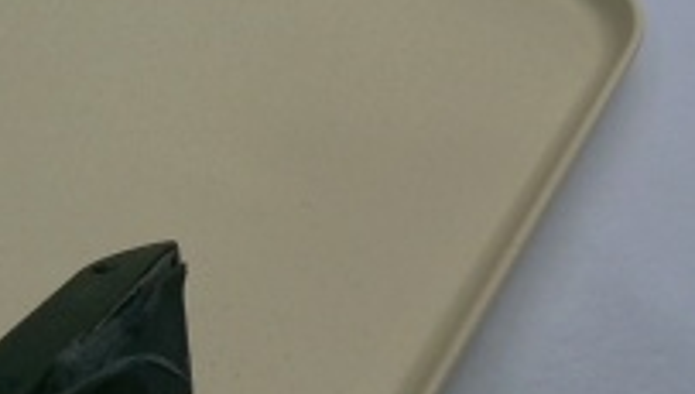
The distance from the camera to the surface at (x=467, y=299) is 18.1 centimeters.
From the camera, the surface at (x=77, y=145) is more distant than the surface at (x=39, y=375) by 14.5 centimeters.
distance from the surface at (x=467, y=299) to the surface at (x=77, y=145) is roughly 11.6 centimeters
From the viewpoint of this photo, the surface at (x=268, y=303) is 18.5 centimeters away.
Taking the surface at (x=265, y=382) as the reference, the surface at (x=474, y=152) is farther away by 3.4 centimeters.
Measured from the camera, the surface at (x=285, y=368) is 17.5 centimeters away.
Going straight from the surface at (x=265, y=382) to the surface at (x=285, y=368) covers 0.6 centimeters.
